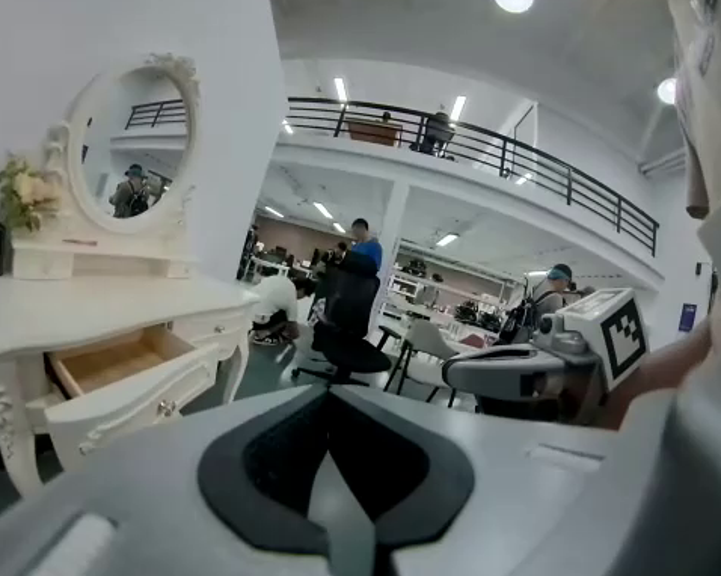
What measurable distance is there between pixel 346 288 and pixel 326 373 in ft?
2.454

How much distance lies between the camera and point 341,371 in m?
1.799

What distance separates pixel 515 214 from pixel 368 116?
110.19 inches

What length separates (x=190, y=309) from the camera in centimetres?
58.2

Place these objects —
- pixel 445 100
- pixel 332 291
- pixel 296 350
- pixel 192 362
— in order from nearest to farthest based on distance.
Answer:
pixel 192 362 → pixel 332 291 → pixel 296 350 → pixel 445 100

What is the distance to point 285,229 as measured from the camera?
6040 mm

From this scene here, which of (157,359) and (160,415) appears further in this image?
(157,359)

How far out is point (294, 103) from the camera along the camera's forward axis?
11.156 feet

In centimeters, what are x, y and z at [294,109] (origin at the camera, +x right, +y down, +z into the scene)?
(-109.5, -323.6, 329.8)

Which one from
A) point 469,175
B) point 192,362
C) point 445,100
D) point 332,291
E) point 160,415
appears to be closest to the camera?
point 160,415

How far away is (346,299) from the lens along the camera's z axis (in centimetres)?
186.7

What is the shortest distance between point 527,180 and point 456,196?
149.7 cm

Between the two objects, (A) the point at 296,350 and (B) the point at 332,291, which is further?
(A) the point at 296,350

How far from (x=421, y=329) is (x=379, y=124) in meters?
3.197

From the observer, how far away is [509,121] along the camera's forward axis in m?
3.887

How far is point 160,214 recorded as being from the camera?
69.3cm

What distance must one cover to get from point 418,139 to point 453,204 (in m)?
1.146

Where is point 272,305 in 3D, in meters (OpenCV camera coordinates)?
(-0.868, 0.179, 2.135)

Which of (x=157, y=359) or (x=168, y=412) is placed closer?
(x=168, y=412)

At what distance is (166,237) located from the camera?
763 mm

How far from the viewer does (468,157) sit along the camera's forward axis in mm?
3223

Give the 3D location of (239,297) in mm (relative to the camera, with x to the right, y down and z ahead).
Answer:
(-512, 46, 878)

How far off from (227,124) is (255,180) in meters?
0.478
